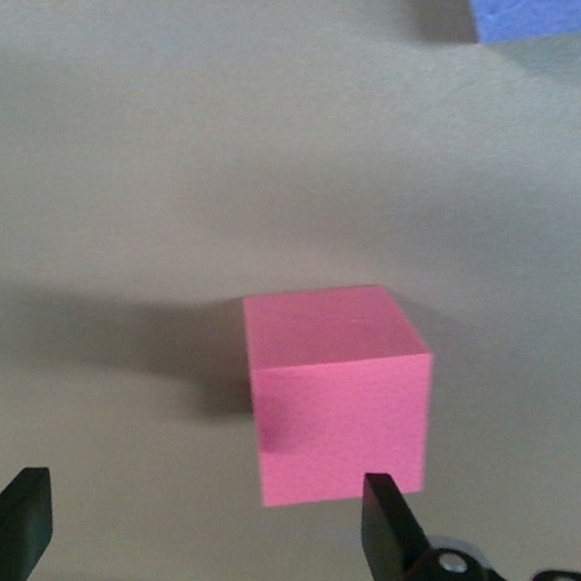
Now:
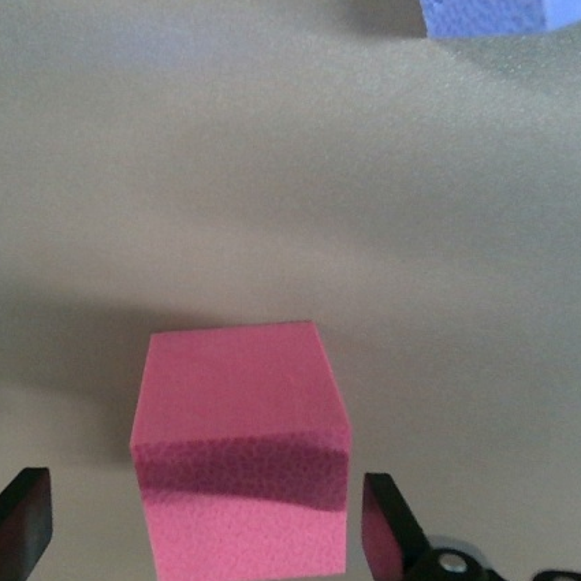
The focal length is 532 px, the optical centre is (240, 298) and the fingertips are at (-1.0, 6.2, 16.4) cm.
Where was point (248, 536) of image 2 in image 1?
[341, 454]
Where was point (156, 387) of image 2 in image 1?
[261, 333]
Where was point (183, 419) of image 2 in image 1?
[291, 353]
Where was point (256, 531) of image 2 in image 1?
[348, 449]
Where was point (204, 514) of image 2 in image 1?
[306, 434]
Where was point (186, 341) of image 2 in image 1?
[276, 301]
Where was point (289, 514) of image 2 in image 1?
[378, 434]
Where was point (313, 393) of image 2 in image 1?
[394, 331]
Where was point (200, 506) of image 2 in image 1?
[303, 427]
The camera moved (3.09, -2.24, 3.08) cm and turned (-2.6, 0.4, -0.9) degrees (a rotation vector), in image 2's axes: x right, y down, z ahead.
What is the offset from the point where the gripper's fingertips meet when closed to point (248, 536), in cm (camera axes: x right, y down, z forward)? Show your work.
Same point in image 1: (341, 454)
Lens distortion: small
Without the rotation = (341, 454) rotated by (2.6, -0.4, 0.9) degrees = (334, 429)
Disparity in y = 429 − 536 = -107 px
Pixels from centre = 429 − 298 = 131 px
Depth = (focal length × move down − pixels from centre × move ahead) ÷ disparity = (532 × (-2.24) − 131 × 3.08) ÷ (-107) = (-1191.68 − 403.48) ÷ (-107) = -1595.16 ÷ (-107) = 14.9 cm
Right of the camera = (x − centre x) × depth ÷ focal length = (248 − 240) × 14.9 ÷ 532 = 0.2 cm
Down from the camera = (y − centre y) × depth ÷ focal length = (536 − 298) × 14.9 ÷ 532 = 6.7 cm
From the fingertips = (right, down, depth) − fingertips = (0.2, 6.7, 14.9) − (-1.0, 6.2, 16.4) = (1.2, 0.5, -1.5) cm
Between the fingers? yes
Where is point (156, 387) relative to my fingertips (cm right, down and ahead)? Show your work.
Same point in image 1: (261, 333)
Lens distortion: small
Without the rotation = (261, 333) rotated by (2.6, -0.4, 0.9) degrees = (257, 309)
Disparity in x = 257 − 156 = 101 px
Pixels from centre = 257 − 240 = 17 px
Depth = (focal length × move right − pixels from centre × move ahead) ÷ disparity = (532 × 3.09 − 17 × 3.08) ÷ 101 = (1643.88 − 52.36) ÷ 101 = 1591.52 ÷ 101 = 15.8 cm
Right of the camera = (x − centre x) × depth ÷ focal length = (156 − 240) × 15.8 ÷ 532 = -2.5 cm
Down from the camera = (y − centre y) × depth ÷ focal length = (387 − 298) × 15.8 ÷ 532 = 2.6 cm
From the fingertips = (right, down, depth) − fingertips = (-2.5, 2.6, 15.8) − (-1.0, 6.2, 16.4) = (-1.5, -3.6, -0.6) cm
Between the fingers? no
